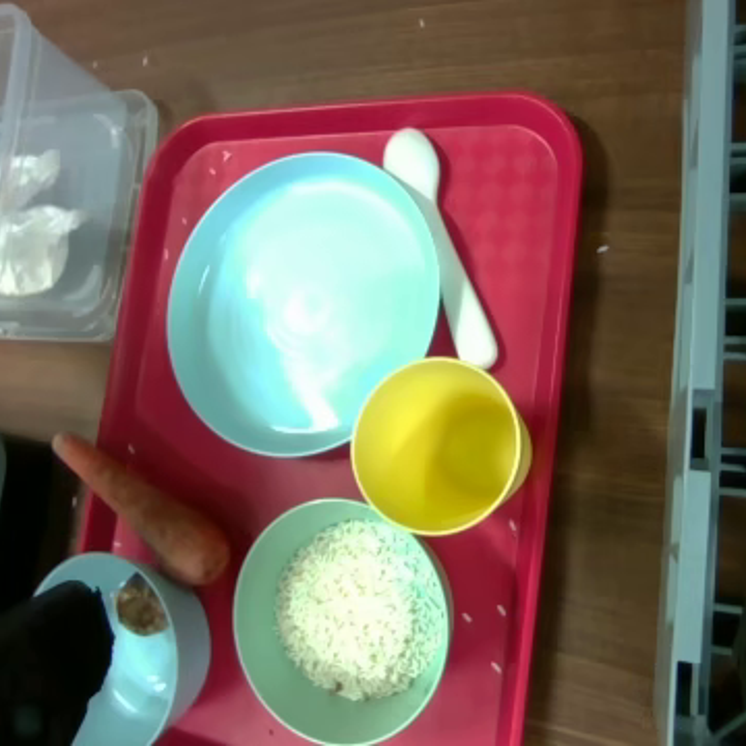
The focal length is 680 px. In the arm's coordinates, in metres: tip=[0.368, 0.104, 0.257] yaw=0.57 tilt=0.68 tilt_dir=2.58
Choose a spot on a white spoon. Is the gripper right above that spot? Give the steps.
White spoon: pixel (409, 154)
Spot straight below the gripper: (587, 525)
Error right in the image: about -0.094 m
Error up in the image: about 0.213 m
Image right, in the arm's axes = (cos(yaw), sin(yaw)) = (cos(0.57), sin(0.57)) = (0.842, 0.540)
Image up, in the arm's axes = (-sin(yaw), cos(yaw)) = (-0.540, 0.842)
Move = error right * image right + error up * image up = -0.094 * (0.842, 0.540) + 0.213 * (-0.540, 0.842) = (-0.194, 0.129) m
Goal = tip + move = (0.368, 0.104) + (-0.194, 0.129) = (0.174, 0.233) m
Length of the move = sqrt((-0.194)^2 + 0.129^2) = 0.233 m
Lined up (within 0.02 m)? 0.233 >= 0.02, so no
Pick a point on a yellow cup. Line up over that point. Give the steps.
Yellow cup: pixel (440, 438)
Spot straight below the gripper: (587, 525)
Error right in the image: about -0.074 m
Error up in the image: about 0.045 m
Image right, in the arm's axes = (cos(yaw), sin(yaw)) = (cos(0.57), sin(0.57)) = (0.842, 0.540)
Image up, in the arm's axes = (-sin(yaw), cos(yaw)) = (-0.540, 0.842)
Move = error right * image right + error up * image up = -0.074 * (0.842, 0.540) + 0.045 * (-0.540, 0.842) = (-0.087, -0.002) m
Goal = tip + move = (0.368, 0.104) + (-0.087, -0.002) = (0.281, 0.102) m
Length of the move = sqrt((-0.087)^2 + (-0.002)^2) = 0.087 m
Lined up already (within 0.02 m)? 0.087 >= 0.02, so no
